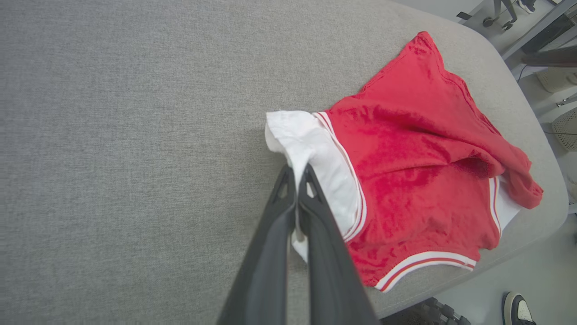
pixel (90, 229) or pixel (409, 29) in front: pixel (90, 229)
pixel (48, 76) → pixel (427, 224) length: 15.0 inches
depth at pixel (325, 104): 9.8 inches
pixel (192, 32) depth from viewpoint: 8.9 inches
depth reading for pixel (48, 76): 6.7 inches
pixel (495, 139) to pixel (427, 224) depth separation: 1.6 inches
